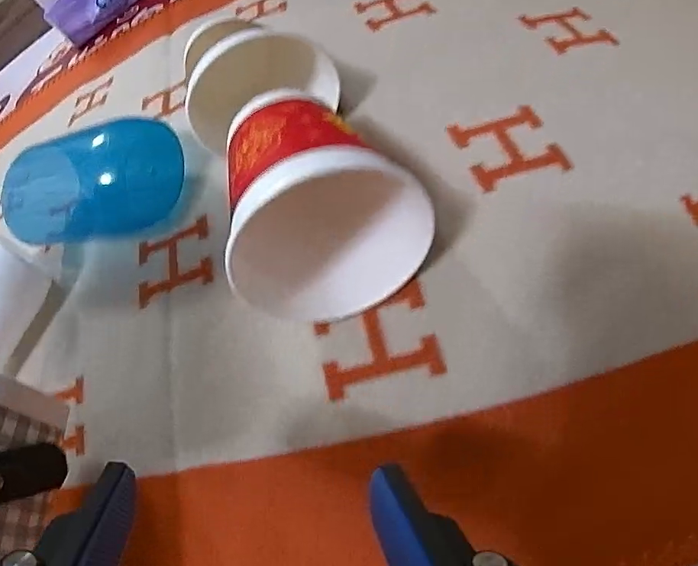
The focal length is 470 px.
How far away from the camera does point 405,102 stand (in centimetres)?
22.9

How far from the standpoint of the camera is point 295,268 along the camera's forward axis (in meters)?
0.168

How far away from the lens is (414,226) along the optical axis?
0.535 feet

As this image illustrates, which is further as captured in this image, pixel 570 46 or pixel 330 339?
pixel 570 46

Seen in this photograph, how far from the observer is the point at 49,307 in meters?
0.242

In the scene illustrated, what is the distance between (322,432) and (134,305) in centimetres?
12.3

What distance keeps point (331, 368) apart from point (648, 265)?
134mm

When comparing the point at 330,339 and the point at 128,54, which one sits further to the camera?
the point at 128,54

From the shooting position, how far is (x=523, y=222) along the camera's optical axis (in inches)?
7.09

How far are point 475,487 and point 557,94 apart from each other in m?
0.185

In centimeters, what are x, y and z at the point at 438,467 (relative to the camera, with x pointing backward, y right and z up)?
(-14.7, 3.2, -6.0)

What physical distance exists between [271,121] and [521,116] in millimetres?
121

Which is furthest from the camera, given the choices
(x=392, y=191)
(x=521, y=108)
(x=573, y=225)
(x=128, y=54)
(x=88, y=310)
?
(x=128, y=54)

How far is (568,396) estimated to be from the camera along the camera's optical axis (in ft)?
0.478

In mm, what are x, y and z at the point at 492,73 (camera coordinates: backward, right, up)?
(-223, 80, 111)

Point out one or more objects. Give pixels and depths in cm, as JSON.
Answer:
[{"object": "blue plastic cup", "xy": [95, 191], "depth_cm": 20.8}, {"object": "brown-and-white paper cup", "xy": [259, 68], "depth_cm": 19.6}, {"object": "red paper cup", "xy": [311, 204], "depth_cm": 14.9}, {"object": "H-patterned cloth", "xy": [595, 219], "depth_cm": 17.2}]

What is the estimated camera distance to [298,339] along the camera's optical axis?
0.184 m

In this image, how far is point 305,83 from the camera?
0.213 m
